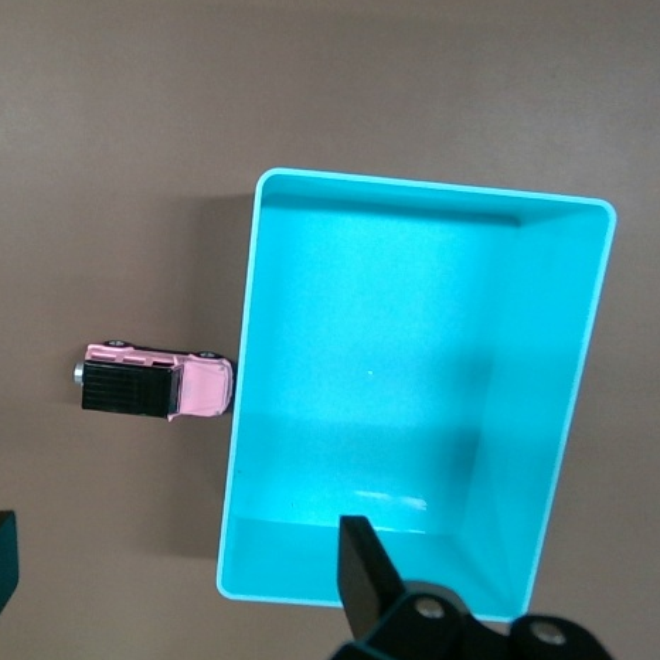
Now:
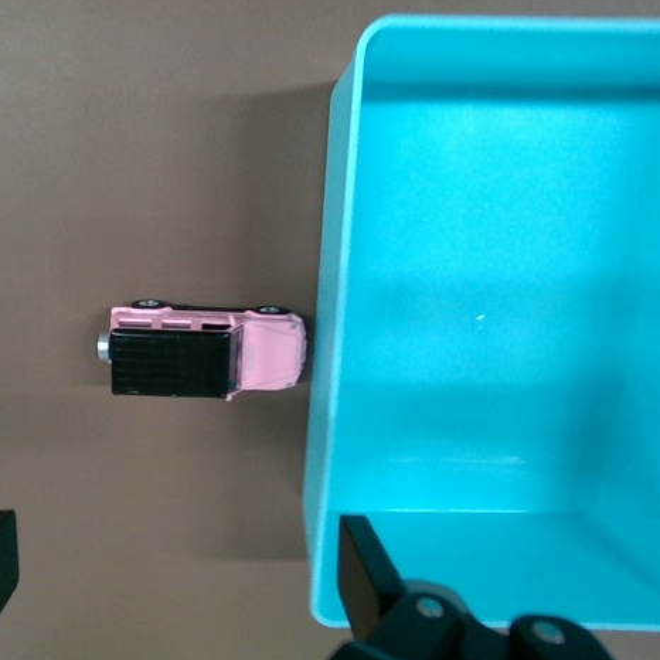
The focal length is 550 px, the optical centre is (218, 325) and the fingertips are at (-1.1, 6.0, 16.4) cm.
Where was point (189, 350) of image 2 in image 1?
[141, 380]
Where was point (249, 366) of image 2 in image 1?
[187, 395]
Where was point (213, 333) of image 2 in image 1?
[159, 369]
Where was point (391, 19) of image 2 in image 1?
[280, 169]
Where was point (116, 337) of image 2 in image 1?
[88, 366]
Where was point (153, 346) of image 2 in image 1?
[115, 375]
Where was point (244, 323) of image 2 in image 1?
[184, 363]
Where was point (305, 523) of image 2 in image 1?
[222, 526]
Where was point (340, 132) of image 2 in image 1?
[250, 235]
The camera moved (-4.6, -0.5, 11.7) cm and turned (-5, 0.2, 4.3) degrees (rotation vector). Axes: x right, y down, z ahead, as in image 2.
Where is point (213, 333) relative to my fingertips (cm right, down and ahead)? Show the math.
Same point in image 1: (159, 369)
Lens distortion: small
Corrected for the turn = (159, 369) rotated by (5, -0.2, -4.3) degrees = (159, 325)
Parallax in x = 159 − 213 = -54 px
Pixels from centre = 159 − 218 = -59 px
Depth = (focal length × move right − pixels from centre × move ahead) ÷ parallax = (550 × (-4.6) − (-59) × 11.7) ÷ (-54) = (-2530 − (-690.3)) ÷ (-54) = -1839.7 ÷ (-54) = 34.1 cm
Right of the camera = (x − centre x) × depth ÷ focal length = (213 − 218) × 34.1 ÷ 550 = -0.3 cm
Down from the camera = (y − centre y) × depth ÷ focal length = (333 − 325) × 34.1 ÷ 550 = 0.5 cm
Offset = (right, down, depth) − fingertips = (-0.3, 0.5, 34.1) − (-1.1, 6.0, 16.4) = (0.8, -5.5, 17.7) cm
Is that point where the fingertips would close? no
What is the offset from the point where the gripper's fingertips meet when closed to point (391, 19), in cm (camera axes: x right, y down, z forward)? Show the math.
Same point in image 1: (280, 169)
Lens distortion: small
Corrected for the turn = (280, 169) rotated by (5, -0.2, -4.3) degrees = (266, 111)
Parallax in x = 266 − 391 = -125 px
Pixels from centre = 266 − 218 = 48 px
Depth = (focal length × move right − pixels from centre × move ahead) ÷ parallax = (550 × (-4.6) − 48 × 11.7) ÷ (-125) = (-2530 − 561.6) ÷ (-125) = -3091.6 ÷ (-125) = 24.7 cm
Right of the camera ≈ 7.9 cm
Down from the camera ≈ -13.9 cm
Offset = (right, down, depth) − fingertips = (7.9, -13.9, 24.7) − (-1.1, 6.0, 16.4) = (9.0, -19.9, 8.3) cm
Is that point where the fingertips would close? no
